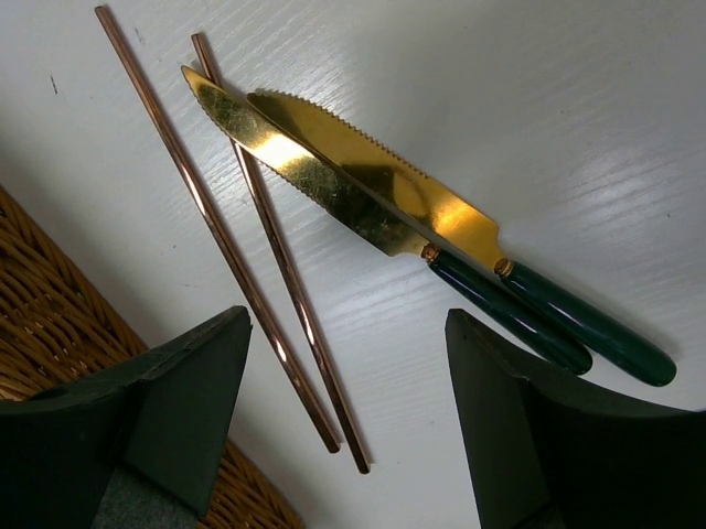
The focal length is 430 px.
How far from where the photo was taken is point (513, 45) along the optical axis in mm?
134

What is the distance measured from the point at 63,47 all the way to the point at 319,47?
0.101 meters

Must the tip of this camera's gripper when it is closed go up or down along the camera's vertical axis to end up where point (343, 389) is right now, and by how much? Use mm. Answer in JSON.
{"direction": "down", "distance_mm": 47}

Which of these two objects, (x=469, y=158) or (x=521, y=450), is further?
(x=469, y=158)

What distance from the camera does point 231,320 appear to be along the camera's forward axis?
0.129 metres

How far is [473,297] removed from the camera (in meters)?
0.173

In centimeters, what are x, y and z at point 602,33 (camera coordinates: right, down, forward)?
(7.2, -6.8, 12.8)

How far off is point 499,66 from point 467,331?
85 mm

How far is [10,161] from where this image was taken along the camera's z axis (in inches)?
7.58

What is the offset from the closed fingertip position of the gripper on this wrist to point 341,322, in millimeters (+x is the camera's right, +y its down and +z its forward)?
(-4, 9, 52)

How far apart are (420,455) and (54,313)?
198 millimetres

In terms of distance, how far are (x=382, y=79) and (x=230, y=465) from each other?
0.746 feet

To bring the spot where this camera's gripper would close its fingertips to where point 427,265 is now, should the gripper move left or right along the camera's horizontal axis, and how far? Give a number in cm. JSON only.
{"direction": "right", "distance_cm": 3.1}

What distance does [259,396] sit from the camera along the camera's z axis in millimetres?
237

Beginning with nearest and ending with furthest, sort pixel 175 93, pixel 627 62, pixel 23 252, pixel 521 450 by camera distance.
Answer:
1. pixel 521 450
2. pixel 627 62
3. pixel 175 93
4. pixel 23 252

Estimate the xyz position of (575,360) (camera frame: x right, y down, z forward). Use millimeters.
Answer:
(87, 41, 176)

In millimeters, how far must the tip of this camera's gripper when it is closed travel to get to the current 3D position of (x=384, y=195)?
48

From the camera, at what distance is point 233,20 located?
0.479 feet

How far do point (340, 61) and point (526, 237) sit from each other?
0.093m

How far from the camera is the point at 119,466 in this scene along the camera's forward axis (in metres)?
0.072

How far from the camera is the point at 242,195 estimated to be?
0.179 meters

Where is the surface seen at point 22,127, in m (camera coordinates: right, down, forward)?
(-0.145, -0.057, 0.183)

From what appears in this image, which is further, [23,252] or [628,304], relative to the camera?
[23,252]

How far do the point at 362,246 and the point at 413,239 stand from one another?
22 mm

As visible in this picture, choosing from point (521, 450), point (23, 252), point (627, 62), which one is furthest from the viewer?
point (23, 252)

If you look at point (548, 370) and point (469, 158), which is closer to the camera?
point (548, 370)

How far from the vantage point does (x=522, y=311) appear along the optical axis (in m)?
0.172
